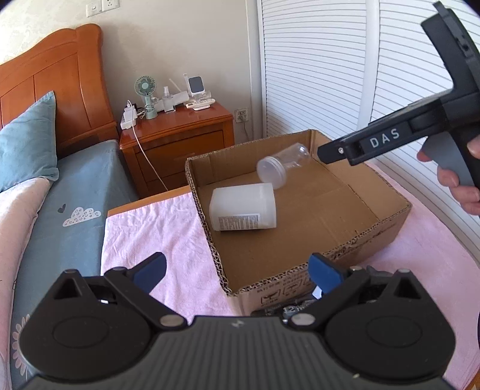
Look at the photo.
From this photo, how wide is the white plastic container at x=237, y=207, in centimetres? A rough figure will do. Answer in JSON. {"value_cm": 8}
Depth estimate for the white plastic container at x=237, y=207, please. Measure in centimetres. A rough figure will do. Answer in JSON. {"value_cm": 28}
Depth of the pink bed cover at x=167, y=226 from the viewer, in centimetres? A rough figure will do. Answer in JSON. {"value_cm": 34}
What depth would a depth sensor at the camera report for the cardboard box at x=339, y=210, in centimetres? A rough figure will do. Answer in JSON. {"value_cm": 31}
